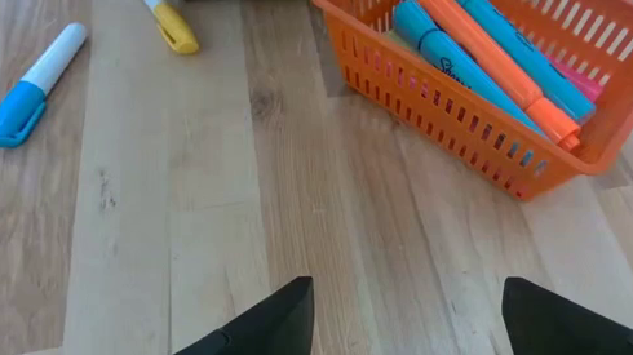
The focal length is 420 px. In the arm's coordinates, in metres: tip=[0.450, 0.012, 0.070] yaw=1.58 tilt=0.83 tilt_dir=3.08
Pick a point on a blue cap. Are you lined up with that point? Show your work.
Blue cap: pixel (22, 107)
Spot straight below the gripper: (379, 345)
Error right in the picture ≈ -0.182 m
Error up in the picture ≈ 0.112 m
Picture right, in the arm's axes = (cos(yaw), sin(yaw)) = (cos(1.58), sin(1.58)) = (-0.009, 1.000)
Picture up, in the arm's axes = (-sin(yaw), cos(yaw)) = (-1.000, -0.009)
Move = error right × picture right + error up × picture up = -0.182 × (-0.009, 1.000) + 0.112 × (-1.000, -0.009) = (-0.110, -0.183) m
New position = tip + move = (0.450, 0.012) + (-0.110, -0.183) = (0.340, -0.171) m
Distance to move = √((-0.110)² + (-0.183)²) = 0.214 m
Lined up (within 0.02 m)? 0.214 ≥ 0.02, so no
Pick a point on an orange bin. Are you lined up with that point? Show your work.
Orange bin: pixel (593, 30)
Spot straight below the gripper: (379, 345)
Error right in the picture ≈ 0.117 m
Error up in the picture ≈ 0.164 m
Picture right, in the arm's axes = (cos(yaw), sin(yaw)) = (cos(1.58), sin(1.58)) = (-0.009, 1.000)
Picture up, in the arm's axes = (-sin(yaw), cos(yaw)) = (-1.000, -0.009)
Move = error right × picture right + error up × picture up = 0.117 × (-0.009, 1.000) + 0.164 × (-1.000, -0.009) = (-0.165, 0.116) m
New position = tip + move = (0.450, 0.012) + (-0.165, 0.116) = (0.285, 0.128) m
Distance to move = √((-0.165)² + 0.116²) = 0.202 m
Lined up (within 0.02 m)? 0.202 ≥ 0.02, so no
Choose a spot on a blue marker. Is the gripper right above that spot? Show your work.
Blue marker: pixel (415, 27)
Spot straight below the gripper: (379, 345)
Error right in the picture ≈ 0.016 m
Error up in the picture ≈ 0.159 m
Picture right, in the arm's axes = (cos(yaw), sin(yaw)) = (cos(1.58), sin(1.58)) = (-0.009, 1.000)
Picture up, in the arm's axes = (-sin(yaw), cos(yaw)) = (-1.000, -0.009)
Move = error right × picture right + error up × picture up = 0.016 × (-0.009, 1.000) + 0.159 × (-1.000, -0.009) = (-0.159, 0.015) m
New position = tip + move = (0.450, 0.012) + (-0.159, 0.015) = (0.291, 0.027) m
Distance to move = √((-0.159)² + 0.015²) = 0.160 m
Lined up (within 0.02 m)? 0.160 ≥ 0.02, so no
